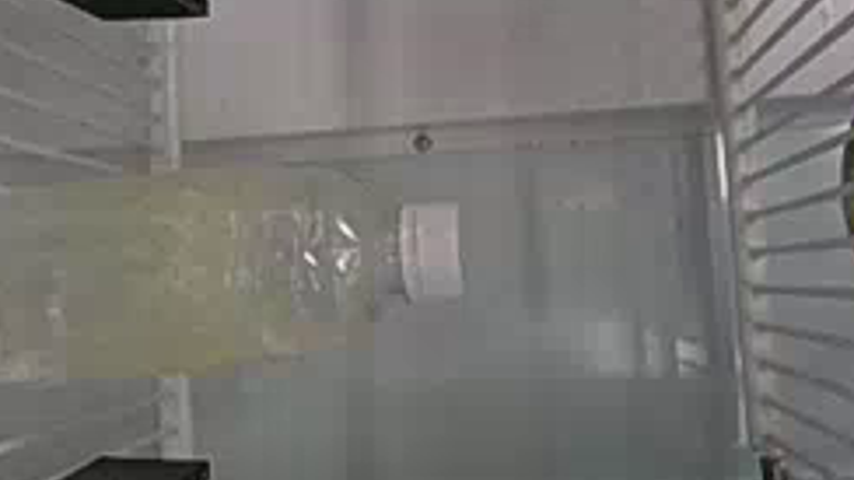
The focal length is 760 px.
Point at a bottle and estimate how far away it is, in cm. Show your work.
Pixel: (190, 271)
Edges: (192, 174), (203, 374)
Apparent size = sqrt((203 - 192)**2 + (374 - 174)**2) = 200 px
Actual size ~ 6.1 cm
Distance = focal length * actual size / apparent size = 760 * 6.1 / 200 = 23.2 cm
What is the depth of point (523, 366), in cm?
39.1
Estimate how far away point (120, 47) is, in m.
0.384
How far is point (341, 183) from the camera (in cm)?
24.0
